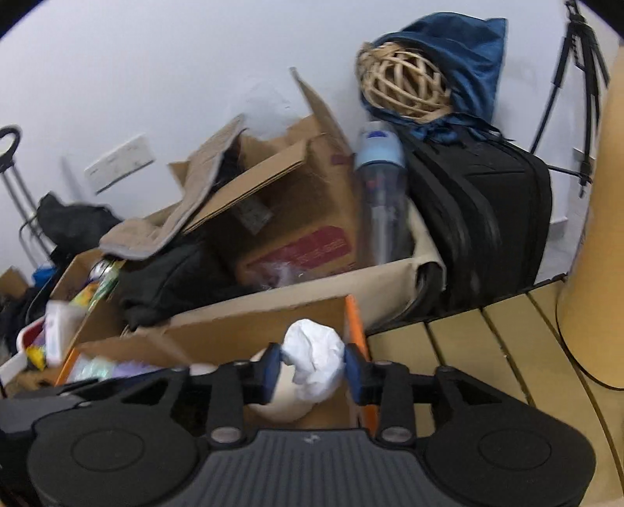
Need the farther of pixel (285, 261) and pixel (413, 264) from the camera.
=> Comparing pixel (285, 261) with pixel (413, 264), the object at greater depth is pixel (285, 261).
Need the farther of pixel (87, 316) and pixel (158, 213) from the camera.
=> Comparing pixel (87, 316) with pixel (158, 213), the object at greater depth is pixel (158, 213).
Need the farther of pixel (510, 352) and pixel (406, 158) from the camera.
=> Comparing pixel (510, 352) with pixel (406, 158), the object at greater depth is pixel (406, 158).
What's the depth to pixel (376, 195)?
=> From the lens, pixel (376, 195) is about 34.6cm away.
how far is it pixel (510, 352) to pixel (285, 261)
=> The direct distance between pixel (510, 352) and pixel (285, 261) works out to 30.2cm.
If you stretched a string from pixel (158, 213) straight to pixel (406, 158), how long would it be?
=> Going straight from pixel (158, 213) to pixel (406, 158) covers 69.2cm.
